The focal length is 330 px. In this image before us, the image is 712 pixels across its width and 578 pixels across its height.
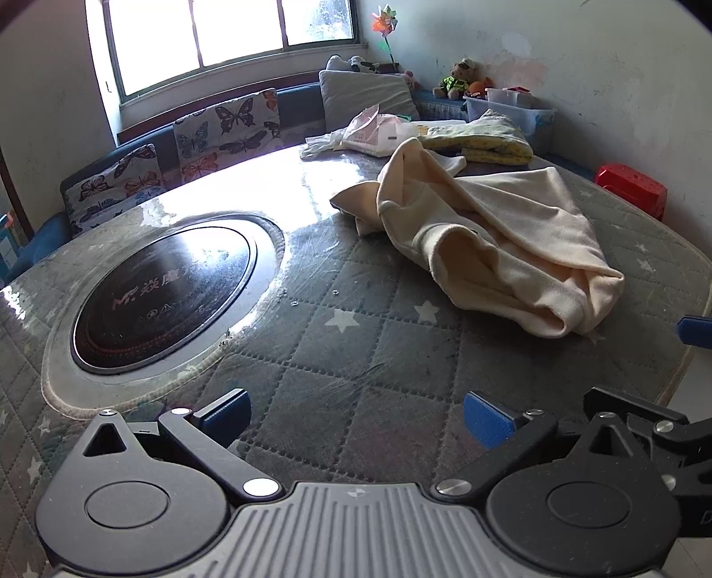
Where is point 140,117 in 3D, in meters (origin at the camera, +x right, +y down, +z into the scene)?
(-1.584, -1.423, 1.704)

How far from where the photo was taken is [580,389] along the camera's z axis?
167 millimetres

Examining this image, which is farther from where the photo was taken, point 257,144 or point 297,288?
point 257,144

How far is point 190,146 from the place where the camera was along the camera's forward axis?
4.811ft

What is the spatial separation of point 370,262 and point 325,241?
0.194ft

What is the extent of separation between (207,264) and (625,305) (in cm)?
39.9

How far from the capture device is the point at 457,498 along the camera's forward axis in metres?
0.057

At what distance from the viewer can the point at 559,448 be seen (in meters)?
0.079

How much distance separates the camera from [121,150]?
1334 mm

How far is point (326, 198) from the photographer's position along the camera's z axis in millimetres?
391

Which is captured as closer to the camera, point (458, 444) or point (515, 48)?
point (458, 444)

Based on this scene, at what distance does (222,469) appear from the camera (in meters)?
0.065

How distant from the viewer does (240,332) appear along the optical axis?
237 mm

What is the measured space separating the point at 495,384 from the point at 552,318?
0.061 meters

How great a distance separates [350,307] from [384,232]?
106 millimetres

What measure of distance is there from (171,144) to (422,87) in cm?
174.3

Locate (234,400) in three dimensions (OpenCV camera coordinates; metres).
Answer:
(-0.051, 0.037, 0.127)

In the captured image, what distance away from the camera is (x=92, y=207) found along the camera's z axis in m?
1.272

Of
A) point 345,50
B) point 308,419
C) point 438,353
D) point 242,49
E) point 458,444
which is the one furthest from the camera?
point 345,50

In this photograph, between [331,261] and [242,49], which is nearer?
[331,261]

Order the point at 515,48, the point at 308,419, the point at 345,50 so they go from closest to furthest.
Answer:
1. the point at 308,419
2. the point at 515,48
3. the point at 345,50

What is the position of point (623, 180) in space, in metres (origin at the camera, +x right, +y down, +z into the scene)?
(0.999, -0.494, 0.865)

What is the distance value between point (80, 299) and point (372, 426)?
1.291 ft
